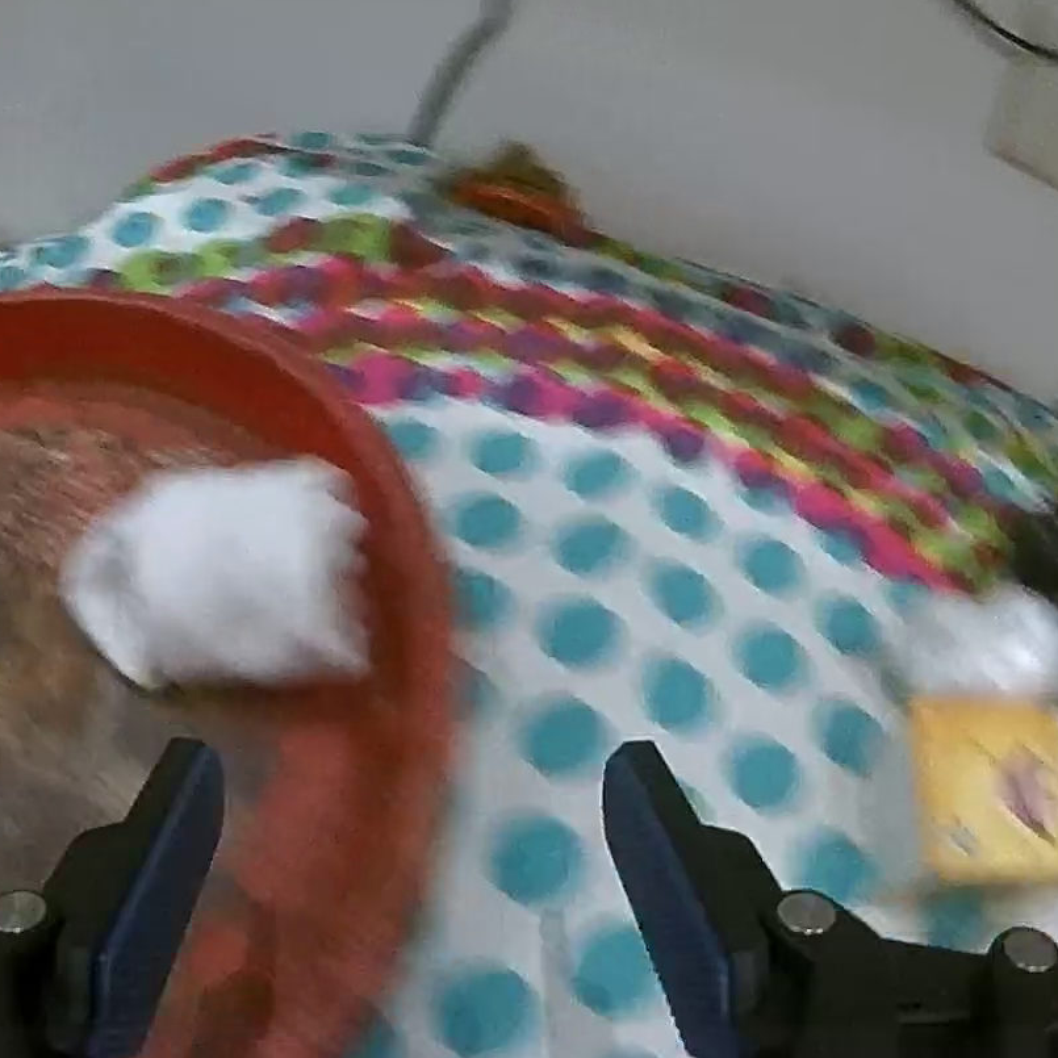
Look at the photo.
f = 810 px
How wide is the white terry towel at 208,573 where the fingers would close on it (inches)? Roughly is fine.
2 inches
Work out how far the cloth at 557,396 is from the worn round red tray at 295,941. (Unit: inches) Roughly is fine.
9 inches
Ranking the cloth at 557,396 and the worn round red tray by distance from the camera, which comes out farther?
the cloth
what depth is the white terry towel at 208,573 at
(Unit: inches) Roughly is fine.
7 inches
